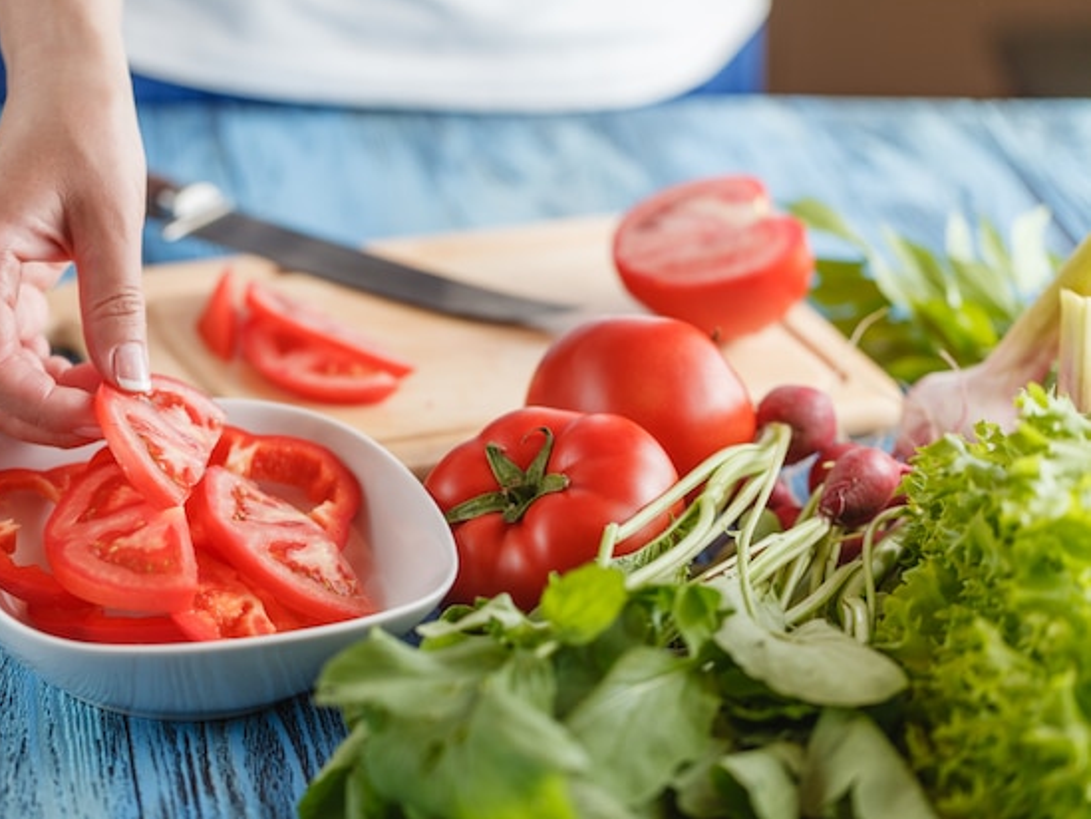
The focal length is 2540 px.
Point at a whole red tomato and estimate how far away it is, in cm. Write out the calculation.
Pixel: (543, 495)
Opposite edges: (456, 539), (656, 442)
Size in the image = √((656 − 456)² + (539 − 442)²) = 222 px
Physical size ≈ 6.6 cm
Depth = focal length × physical size / size in the image = 2540 × 6.6 / 222 = 75.5 cm
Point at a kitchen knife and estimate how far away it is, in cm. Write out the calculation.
Pixel: (330, 257)
Opposite edges: (148, 201), (545, 325)
Size in the image = √((545 − 148)² + (325 − 201)²) = 416 px
Physical size ≈ 16.0 cm
Depth = focal length × physical size / size in the image = 2540 × 16.0 / 416 = 97.7 cm
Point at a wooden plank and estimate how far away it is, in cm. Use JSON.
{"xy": [456, 344], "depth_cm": 93.4}
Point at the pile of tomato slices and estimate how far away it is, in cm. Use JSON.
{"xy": [173, 527], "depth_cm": 72.1}
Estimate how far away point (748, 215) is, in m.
0.96
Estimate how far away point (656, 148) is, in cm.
114.7
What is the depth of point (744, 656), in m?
0.66
